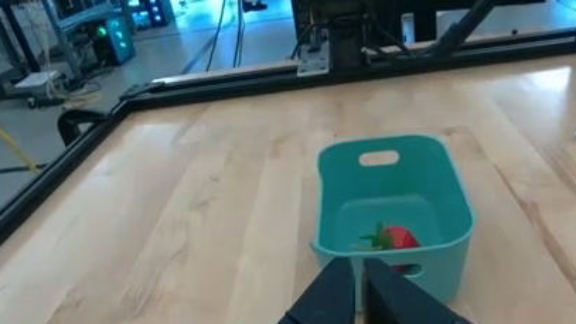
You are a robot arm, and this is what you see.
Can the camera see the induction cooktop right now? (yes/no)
no
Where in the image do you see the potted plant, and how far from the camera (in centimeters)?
no potted plant in view
